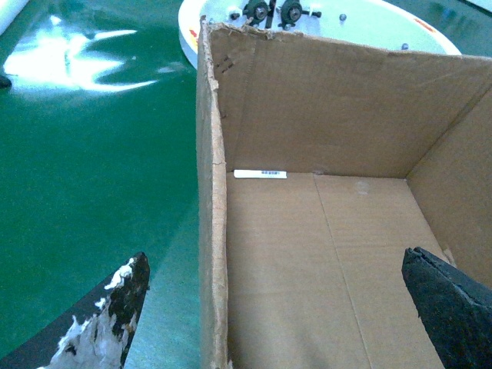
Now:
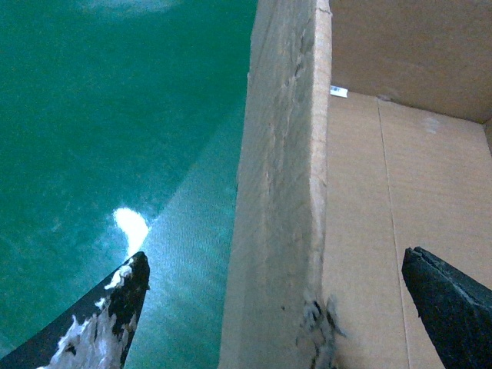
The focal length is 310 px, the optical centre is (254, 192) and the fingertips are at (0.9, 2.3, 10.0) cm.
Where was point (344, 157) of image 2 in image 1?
[293, 230]
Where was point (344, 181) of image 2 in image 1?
[296, 252]
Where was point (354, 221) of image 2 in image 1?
[310, 287]
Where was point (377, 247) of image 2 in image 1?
[335, 306]
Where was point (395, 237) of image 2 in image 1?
[349, 293]
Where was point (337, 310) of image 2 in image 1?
out of view
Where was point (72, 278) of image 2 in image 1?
out of view
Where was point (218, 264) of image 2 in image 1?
[194, 351]
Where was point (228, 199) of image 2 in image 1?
[195, 287]
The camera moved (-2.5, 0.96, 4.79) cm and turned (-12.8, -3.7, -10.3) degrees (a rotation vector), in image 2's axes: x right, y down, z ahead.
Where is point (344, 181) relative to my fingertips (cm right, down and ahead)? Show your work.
In image 1: (296, 252)
Lens distortion: small
Without the rotation = (296, 252) rotated by (12.8, 3.7, 10.3) degrees = (310, 191)
Shift in x = 310 - 344 = -34 px
Pixels from centre = 310 - 254 = 56 px
Depth = (focal length * move right - pixels from centre * move ahead) / shift = (310 * (-2.5) - 56 * 4.79) / (-34) = (-775 - 268.24) / (-34) = -1043.24 / (-34) = 30.7 cm
Right of the camera = (x - centre x) * depth / focal length = (344 - 254) * 30.7 / 310 = 8.9 cm
Down from the camera = (y - centre y) * depth / focal length = (181 - 192) * 30.7 / 310 = -1.1 cm
Offset = (right, down, depth) - fingertips = (8.9, -1.1, 30.7) - (0.9, 2.3, 10.0) = (8.0, -3.4, 20.7) cm
Between the fingers? no
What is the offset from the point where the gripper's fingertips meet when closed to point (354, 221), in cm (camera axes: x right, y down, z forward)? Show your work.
In image 1: (310, 287)
Lens distortion: small
Without the rotation = (310, 287) rotated by (12.8, 3.7, 10.3) degrees = (317, 226)
Shift in x = 317 - 354 = -37 px
Pixels from centre = 317 - 254 = 63 px
Depth = (focal length * move right - pixels from centre * move ahead) / shift = (310 * (-2.5) - 63 * 4.79) / (-37) = (-775 - 301.77) / (-37) = -1076.77 / (-37) = 29.1 cm
Right of the camera = (x - centre x) * depth / focal length = (354 - 254) * 29.1 / 310 = 9.4 cm
Down from the camera = (y - centre y) * depth / focal length = (221 - 192) * 29.1 / 310 = 2.7 cm
Offset = (right, down, depth) - fingertips = (9.4, 2.7, 29.1) - (0.9, 2.3, 10.0) = (8.5, 0.4, 19.1) cm
Between the fingers? no
